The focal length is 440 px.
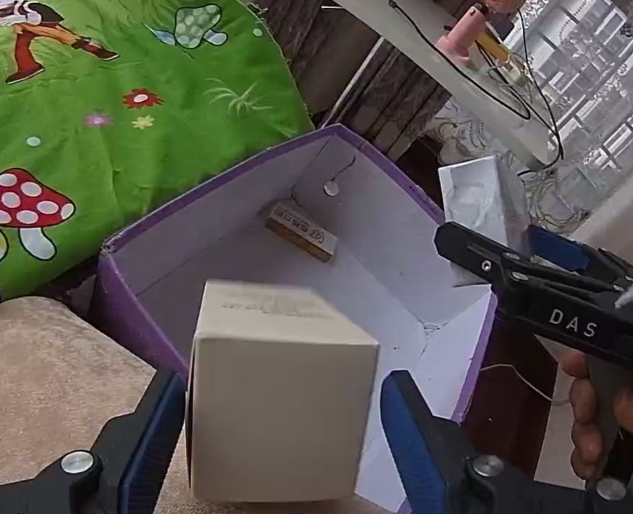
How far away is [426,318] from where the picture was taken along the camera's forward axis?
0.496 metres

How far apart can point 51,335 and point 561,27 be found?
6.171ft

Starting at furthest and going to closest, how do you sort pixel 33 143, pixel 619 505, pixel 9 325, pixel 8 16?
pixel 8 16, pixel 33 143, pixel 9 325, pixel 619 505

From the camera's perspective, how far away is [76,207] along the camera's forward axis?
9.38 inches

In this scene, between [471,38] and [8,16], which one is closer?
[8,16]

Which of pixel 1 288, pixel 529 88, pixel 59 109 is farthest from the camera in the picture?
pixel 529 88

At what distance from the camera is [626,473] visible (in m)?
0.166

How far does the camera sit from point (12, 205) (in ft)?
0.706

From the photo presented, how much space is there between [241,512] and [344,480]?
0.130 ft

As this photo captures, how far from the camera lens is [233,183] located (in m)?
0.336

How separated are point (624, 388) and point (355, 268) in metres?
0.356

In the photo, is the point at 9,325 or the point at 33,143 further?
the point at 33,143

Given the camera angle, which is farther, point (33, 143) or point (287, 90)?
point (287, 90)

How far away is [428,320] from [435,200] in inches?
51.05

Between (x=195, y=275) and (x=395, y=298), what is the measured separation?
0.775ft

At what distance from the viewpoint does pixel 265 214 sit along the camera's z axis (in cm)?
46.8

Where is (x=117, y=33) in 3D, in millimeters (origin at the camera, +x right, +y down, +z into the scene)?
(-192, -223, 365)

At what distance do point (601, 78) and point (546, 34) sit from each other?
0.280m

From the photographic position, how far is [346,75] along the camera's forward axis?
1.300m

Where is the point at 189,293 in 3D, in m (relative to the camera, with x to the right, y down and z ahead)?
(-0.108, 0.031, 0.366)

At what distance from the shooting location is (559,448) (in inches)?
43.89

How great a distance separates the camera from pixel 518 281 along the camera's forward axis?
0.158 meters

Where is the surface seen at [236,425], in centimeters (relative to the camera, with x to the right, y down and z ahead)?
(-2.0, 4.3, 10.6)
